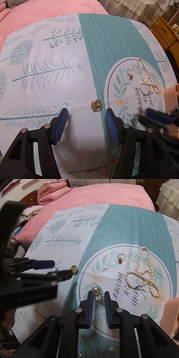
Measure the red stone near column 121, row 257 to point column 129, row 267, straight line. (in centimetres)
2.7 centimetres
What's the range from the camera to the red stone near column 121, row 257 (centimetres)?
16.9 centimetres
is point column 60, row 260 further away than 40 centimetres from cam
no
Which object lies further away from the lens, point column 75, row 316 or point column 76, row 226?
point column 76, row 226
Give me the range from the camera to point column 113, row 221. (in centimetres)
22.4 centimetres
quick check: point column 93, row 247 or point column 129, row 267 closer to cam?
point column 129, row 267
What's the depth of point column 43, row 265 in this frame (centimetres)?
16.4 centimetres
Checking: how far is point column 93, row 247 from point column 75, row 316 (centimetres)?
16.1 centimetres
